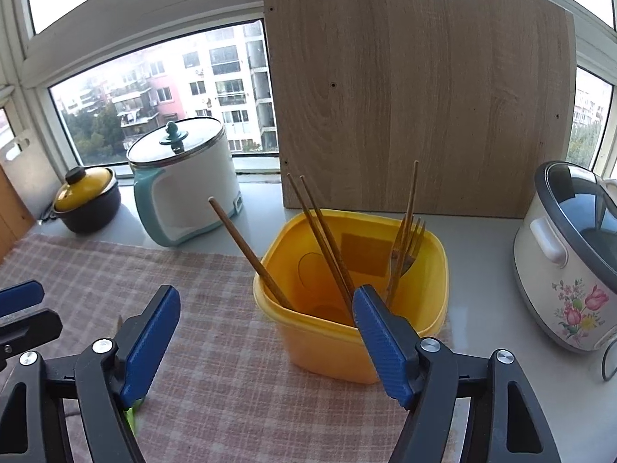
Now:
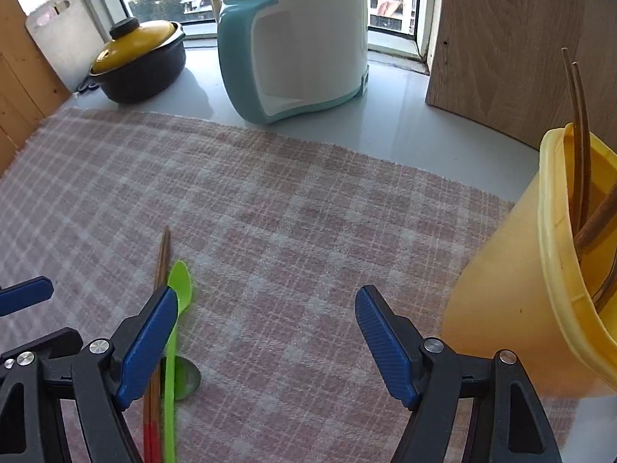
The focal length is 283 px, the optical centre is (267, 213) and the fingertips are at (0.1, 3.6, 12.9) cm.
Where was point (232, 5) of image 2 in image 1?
[141, 174]
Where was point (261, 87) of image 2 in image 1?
[165, 224]
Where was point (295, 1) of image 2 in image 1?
[176, 168]
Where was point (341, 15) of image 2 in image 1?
[209, 167]
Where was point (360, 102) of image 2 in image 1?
[238, 218]
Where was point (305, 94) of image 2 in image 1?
[195, 223]
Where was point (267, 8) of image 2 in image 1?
[160, 176]
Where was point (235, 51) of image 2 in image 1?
[144, 204]
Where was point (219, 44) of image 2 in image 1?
[136, 197]
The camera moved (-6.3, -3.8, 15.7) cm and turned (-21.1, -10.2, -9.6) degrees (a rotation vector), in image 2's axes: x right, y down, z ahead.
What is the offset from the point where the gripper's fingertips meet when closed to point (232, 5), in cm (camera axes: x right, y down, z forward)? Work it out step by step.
In image 1: (141, 174)
Lens distortion: too large to triangulate
Estimated depth ~ 18.6 cm
Right of the camera ~ -2.8 cm
Down from the camera ~ -17.2 cm
From the fingertips = (right, down, depth) - fingertips = (-2.8, -17.2, 18.6) - (0.1, 3.6, 12.9) = (-2.9, -20.8, 5.7) cm
Between the fingers? no
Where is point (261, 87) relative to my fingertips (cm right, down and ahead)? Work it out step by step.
In image 1: (165, 224)
Lens distortion: too large to triangulate
Estimated depth ~ 23.4 cm
Right of the camera ~ -0.5 cm
Down from the camera ~ -11.2 cm
From the fingertips = (right, down, depth) - fingertips = (-0.5, -11.2, 23.4) - (0.1, 3.6, 12.9) = (-0.6, -14.8, 10.5) cm
Between the fingers? no
